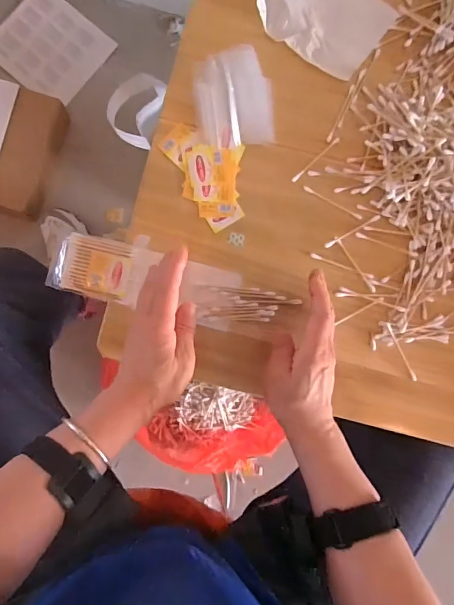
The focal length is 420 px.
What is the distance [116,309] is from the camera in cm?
45.0

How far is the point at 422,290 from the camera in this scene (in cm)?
49.3

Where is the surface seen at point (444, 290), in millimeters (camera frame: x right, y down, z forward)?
(245, -15, 493)

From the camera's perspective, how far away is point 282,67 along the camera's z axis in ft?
1.593

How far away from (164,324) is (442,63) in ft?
1.509

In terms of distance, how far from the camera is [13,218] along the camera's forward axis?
102.1cm

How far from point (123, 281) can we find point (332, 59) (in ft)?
1.163

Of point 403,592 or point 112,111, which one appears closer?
point 403,592

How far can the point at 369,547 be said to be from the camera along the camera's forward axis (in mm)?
344

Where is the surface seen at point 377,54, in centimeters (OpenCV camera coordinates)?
(17.5, -29.3, 50.2)

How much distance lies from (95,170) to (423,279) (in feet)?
3.325

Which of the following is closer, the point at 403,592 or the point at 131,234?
the point at 403,592

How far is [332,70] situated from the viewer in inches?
19.51

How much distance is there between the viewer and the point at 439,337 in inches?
19.39

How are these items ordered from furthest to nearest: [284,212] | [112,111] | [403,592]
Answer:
[112,111]
[284,212]
[403,592]

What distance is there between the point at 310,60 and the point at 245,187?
0.171 m

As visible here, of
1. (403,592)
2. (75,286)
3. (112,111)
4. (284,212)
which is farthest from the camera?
(112,111)

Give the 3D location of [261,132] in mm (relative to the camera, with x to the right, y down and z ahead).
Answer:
(38, -196, 479)

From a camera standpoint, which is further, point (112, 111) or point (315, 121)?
point (112, 111)

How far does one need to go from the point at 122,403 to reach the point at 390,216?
1.184 ft

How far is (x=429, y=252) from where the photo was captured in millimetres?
494

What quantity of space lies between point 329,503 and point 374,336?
0.652 ft

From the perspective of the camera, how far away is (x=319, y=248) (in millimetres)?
482
